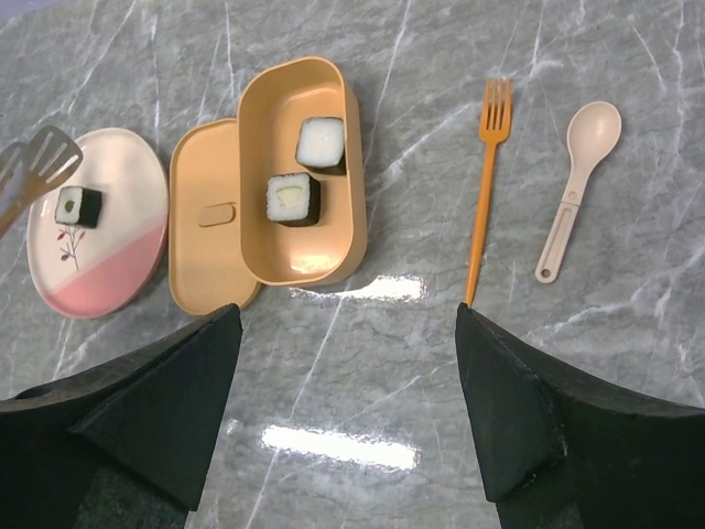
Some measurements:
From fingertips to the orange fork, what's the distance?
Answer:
about 25.2 centimetres
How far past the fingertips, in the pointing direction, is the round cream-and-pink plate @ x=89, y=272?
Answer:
about 20.3 centimetres
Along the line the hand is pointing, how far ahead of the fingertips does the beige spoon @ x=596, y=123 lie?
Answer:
about 18.9 centimetres
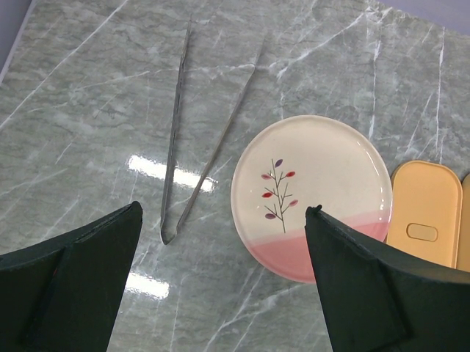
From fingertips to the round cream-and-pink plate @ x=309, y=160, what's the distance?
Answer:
about 24.5 centimetres
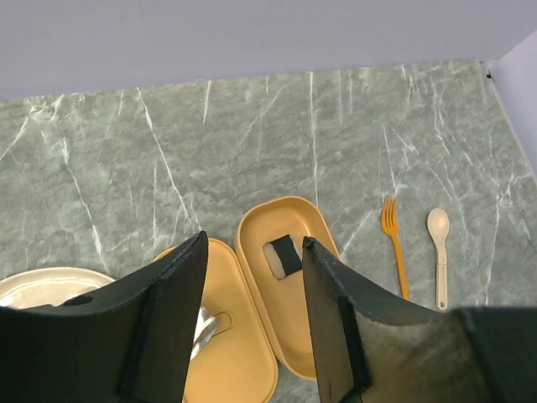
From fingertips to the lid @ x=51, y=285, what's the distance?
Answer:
about 27.9 centimetres
